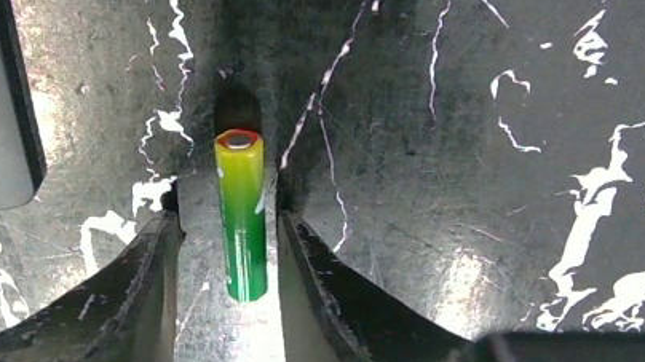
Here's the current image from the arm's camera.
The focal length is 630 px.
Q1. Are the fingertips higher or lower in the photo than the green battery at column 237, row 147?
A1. Lower

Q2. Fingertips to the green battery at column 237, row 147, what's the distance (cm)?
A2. About 2.8 cm

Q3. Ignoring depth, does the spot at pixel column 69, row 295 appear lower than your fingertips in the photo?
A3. Yes

